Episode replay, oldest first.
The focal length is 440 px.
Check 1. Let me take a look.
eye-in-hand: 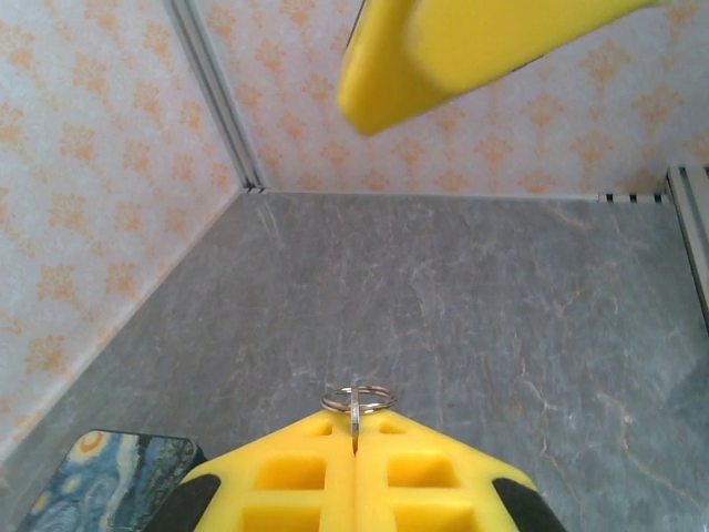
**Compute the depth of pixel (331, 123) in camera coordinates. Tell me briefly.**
Depth: 77.4 cm.

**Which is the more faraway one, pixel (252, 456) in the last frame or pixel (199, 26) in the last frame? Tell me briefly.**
That's pixel (199, 26) in the last frame.

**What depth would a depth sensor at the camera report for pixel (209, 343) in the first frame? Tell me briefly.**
Maybe 56.5 cm.

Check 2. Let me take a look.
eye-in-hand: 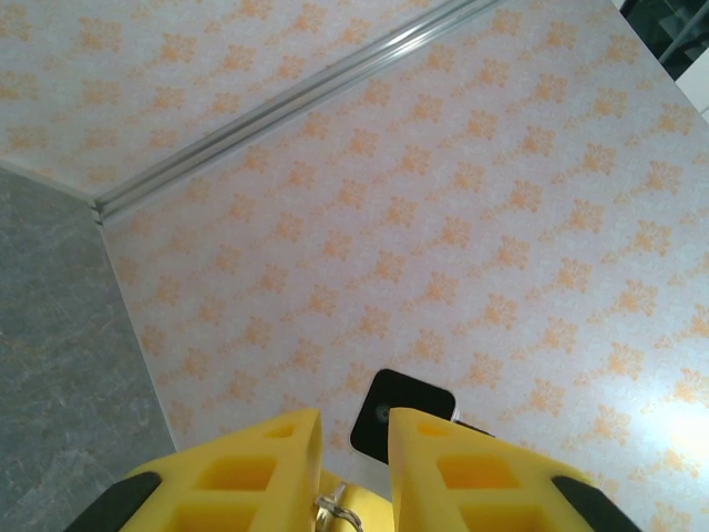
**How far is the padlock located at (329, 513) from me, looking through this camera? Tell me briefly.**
Approximately 10.2 cm.

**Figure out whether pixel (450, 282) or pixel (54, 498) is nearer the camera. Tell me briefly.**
The nearer one is pixel (54, 498).

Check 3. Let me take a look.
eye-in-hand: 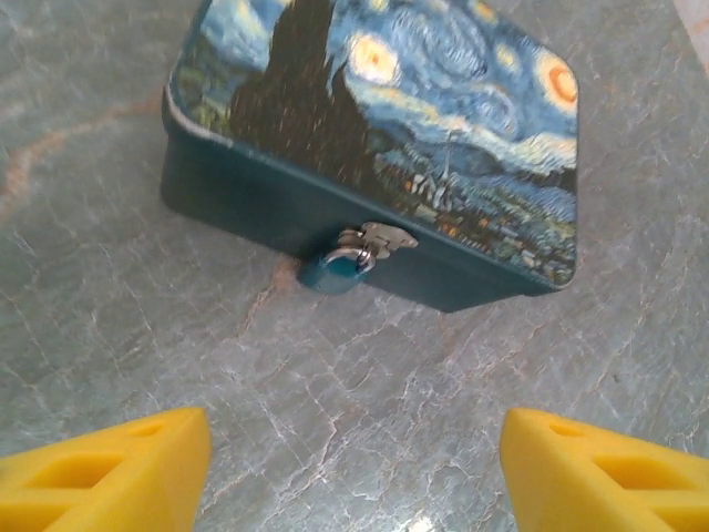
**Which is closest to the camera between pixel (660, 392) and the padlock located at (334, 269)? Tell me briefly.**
The padlock located at (334, 269) is closer to the camera.

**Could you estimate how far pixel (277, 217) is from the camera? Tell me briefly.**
The camera is 17.4 cm from pixel (277, 217).

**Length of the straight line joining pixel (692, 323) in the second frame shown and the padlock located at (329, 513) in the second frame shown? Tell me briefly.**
Estimated: 73.1 cm.

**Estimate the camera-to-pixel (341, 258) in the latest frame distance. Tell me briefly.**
Somewhere near 19.1 cm.

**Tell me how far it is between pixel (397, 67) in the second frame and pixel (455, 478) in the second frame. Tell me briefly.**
Looks like 79.9 cm.

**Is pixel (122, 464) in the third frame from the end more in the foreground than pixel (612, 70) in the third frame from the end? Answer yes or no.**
Yes.

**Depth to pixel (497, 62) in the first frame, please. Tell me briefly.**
It's roughly 7.9 cm from the lens.

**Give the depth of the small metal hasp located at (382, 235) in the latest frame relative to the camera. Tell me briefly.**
Its depth is about 16.2 cm.

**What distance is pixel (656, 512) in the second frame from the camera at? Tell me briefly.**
Somewhere near 60.3 cm.

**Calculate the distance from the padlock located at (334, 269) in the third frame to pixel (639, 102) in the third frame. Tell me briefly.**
Looks like 38.6 cm.

